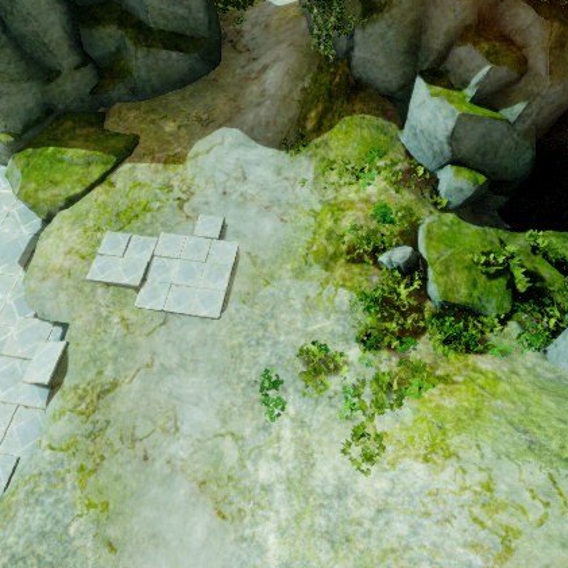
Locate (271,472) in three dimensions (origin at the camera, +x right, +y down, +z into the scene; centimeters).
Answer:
(-24, 397, 984)

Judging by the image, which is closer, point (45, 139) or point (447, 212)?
point (447, 212)

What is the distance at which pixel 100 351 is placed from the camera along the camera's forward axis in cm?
1173

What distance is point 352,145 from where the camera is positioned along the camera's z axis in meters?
13.0

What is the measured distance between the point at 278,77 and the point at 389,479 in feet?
40.6

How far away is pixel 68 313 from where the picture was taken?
12.4m

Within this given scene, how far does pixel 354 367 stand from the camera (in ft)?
35.6

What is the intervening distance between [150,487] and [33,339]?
538cm

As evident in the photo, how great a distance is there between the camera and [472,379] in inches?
364

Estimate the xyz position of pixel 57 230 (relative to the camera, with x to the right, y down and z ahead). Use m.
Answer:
(-6.99, -1.74, 13.39)

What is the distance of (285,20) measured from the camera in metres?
15.5

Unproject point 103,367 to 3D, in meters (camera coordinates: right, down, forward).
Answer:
(-4.63, 2.07, 11.55)

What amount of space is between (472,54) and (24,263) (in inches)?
553

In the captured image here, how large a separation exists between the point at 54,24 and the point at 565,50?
48.9ft

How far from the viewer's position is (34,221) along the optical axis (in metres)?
14.2

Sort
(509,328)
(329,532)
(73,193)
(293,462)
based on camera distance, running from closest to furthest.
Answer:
(329,532), (293,462), (509,328), (73,193)

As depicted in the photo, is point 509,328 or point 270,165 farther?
point 270,165

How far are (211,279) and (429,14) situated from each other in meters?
9.26

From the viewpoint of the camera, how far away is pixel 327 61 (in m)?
13.0

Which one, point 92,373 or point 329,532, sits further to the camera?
point 92,373

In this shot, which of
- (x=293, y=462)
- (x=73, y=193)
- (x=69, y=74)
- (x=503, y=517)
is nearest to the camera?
(x=503, y=517)

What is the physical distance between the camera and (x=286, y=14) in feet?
51.4

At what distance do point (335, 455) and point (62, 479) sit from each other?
627 cm
